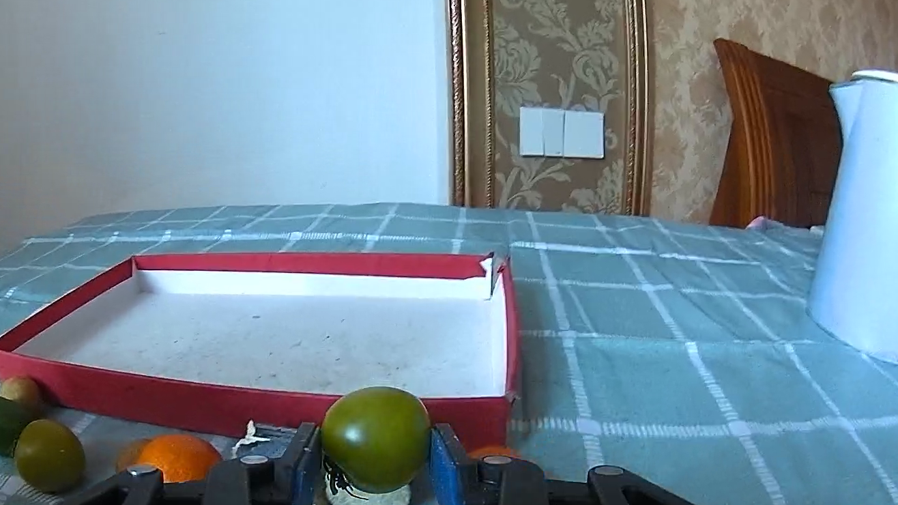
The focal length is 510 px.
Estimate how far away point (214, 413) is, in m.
0.228
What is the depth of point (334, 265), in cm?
38.8
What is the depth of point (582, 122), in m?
0.842
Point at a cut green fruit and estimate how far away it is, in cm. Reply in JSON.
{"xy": [2, 418], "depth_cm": 20.8}
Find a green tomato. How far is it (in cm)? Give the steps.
Pixel: (377, 427)
Endpoints: (375, 387), (375, 493)
Size in pixels = 493 - 387 = 106 px
True size ≈ 3.0 cm
Distance from the camera = focal length * true size / size in pixels = 510 * 3.0 / 106 = 14.4 cm
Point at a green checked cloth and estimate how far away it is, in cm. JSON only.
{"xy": [677, 359], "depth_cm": 28.7}
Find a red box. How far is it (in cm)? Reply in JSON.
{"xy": [180, 341], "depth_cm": 32.9}
